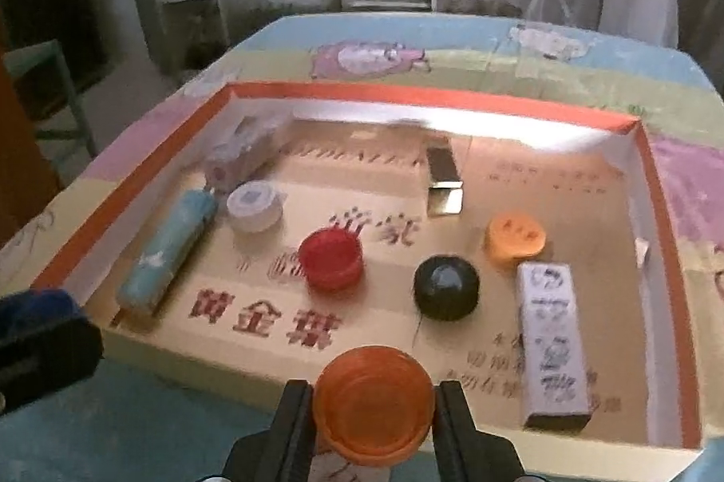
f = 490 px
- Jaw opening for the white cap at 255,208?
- 3 cm.
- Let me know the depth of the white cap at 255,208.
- 25 cm.
